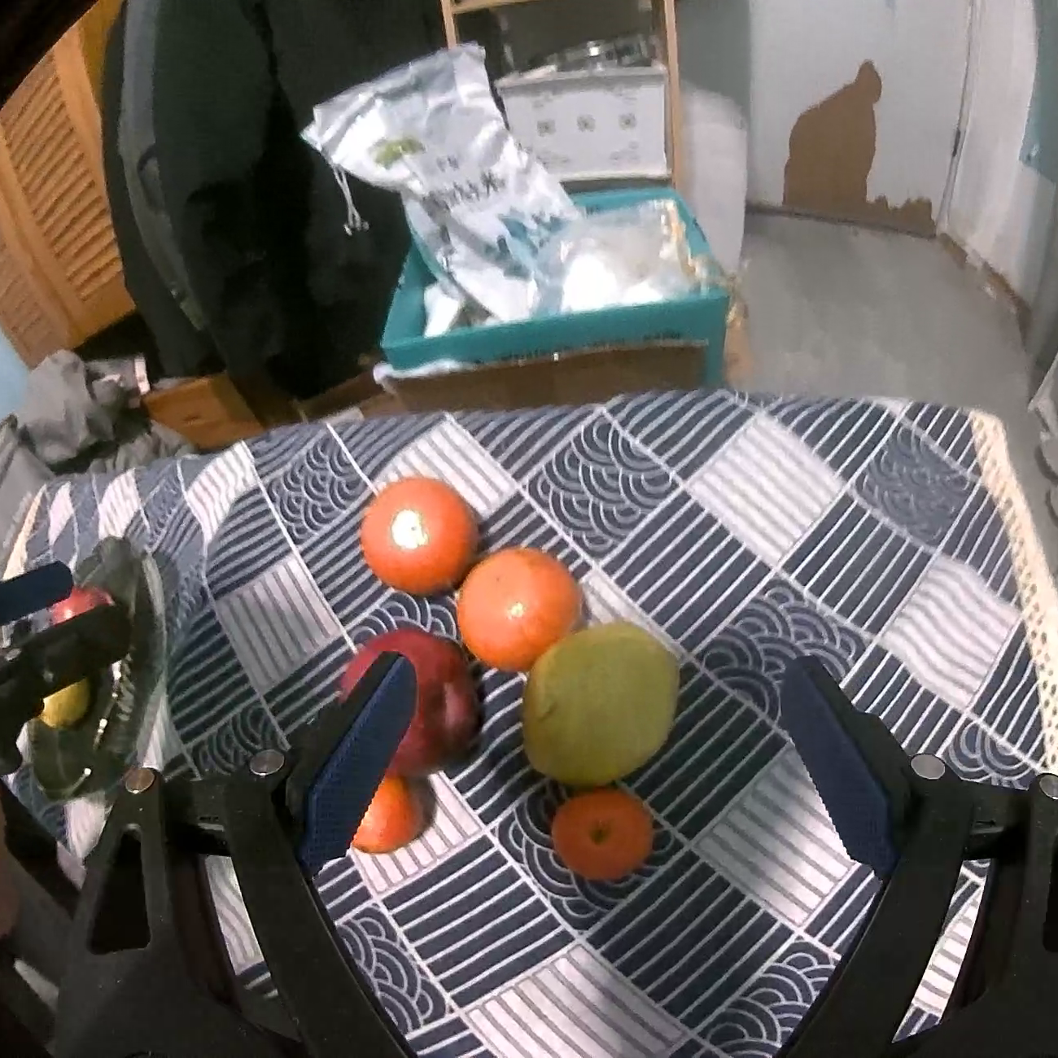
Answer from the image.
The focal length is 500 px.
The span of the yellow fruit at <603, 692> from edge to edge is 6.6 centimetres.
The cloth at <861, 534> has a depth from the camera of 27.8 centimetres.
